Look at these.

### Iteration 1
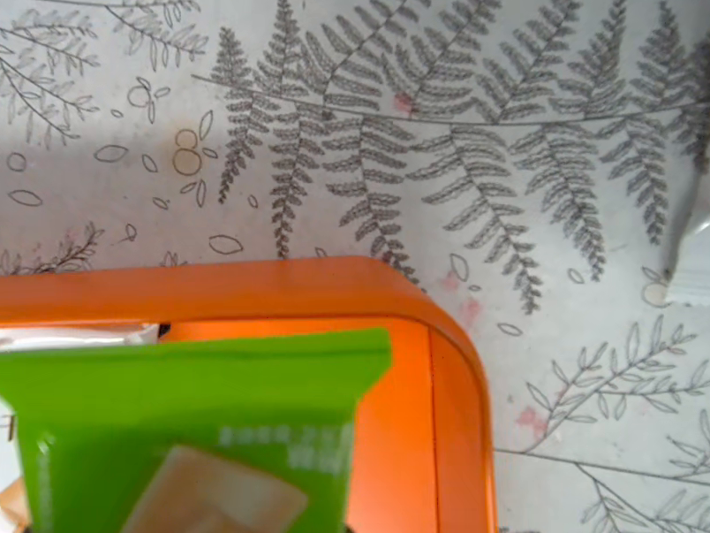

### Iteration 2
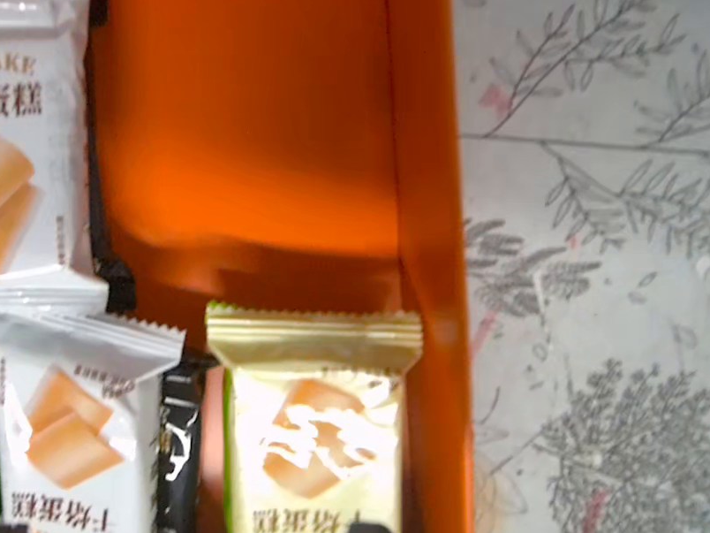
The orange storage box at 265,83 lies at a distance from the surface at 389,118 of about 36 mm.
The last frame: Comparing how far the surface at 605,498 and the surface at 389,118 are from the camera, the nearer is the surface at 389,118.
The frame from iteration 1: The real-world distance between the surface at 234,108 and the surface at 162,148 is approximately 25 mm.
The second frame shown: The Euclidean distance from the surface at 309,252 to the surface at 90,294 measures 66 mm.
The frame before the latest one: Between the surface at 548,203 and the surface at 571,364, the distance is 44 mm.
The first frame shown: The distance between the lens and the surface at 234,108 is 175 mm.
